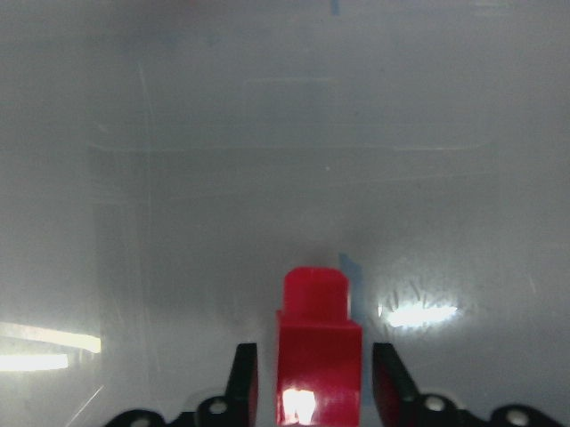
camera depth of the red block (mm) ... 147
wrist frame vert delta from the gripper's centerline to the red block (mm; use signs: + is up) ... 7
